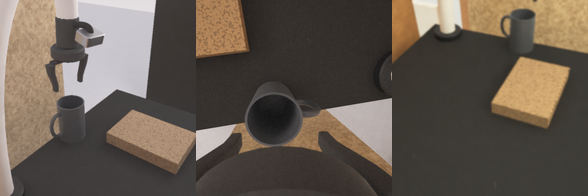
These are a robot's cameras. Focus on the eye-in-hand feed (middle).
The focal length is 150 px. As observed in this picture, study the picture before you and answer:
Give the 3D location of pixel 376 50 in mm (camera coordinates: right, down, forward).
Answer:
(156, -91, 299)

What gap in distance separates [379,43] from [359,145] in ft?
1.54

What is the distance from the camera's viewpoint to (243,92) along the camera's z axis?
0.919 ft

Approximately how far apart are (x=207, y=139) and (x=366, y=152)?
3.450 feet

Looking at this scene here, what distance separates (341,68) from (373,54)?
0.07 m

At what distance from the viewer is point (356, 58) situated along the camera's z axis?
298 millimetres

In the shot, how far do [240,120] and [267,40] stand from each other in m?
0.16

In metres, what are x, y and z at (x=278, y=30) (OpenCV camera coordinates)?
(-0.027, -0.120, 0.264)

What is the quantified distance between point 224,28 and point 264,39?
6.8 cm

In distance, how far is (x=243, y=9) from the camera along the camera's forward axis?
0.25 meters

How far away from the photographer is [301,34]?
27.2cm

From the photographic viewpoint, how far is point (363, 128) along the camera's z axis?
1243mm

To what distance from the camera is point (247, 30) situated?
25.6 centimetres

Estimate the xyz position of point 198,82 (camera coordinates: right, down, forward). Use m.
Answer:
(-0.178, -0.029, 0.263)

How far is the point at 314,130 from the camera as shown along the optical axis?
808mm

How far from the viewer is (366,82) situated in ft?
1.02

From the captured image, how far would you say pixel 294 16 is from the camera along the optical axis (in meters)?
0.26
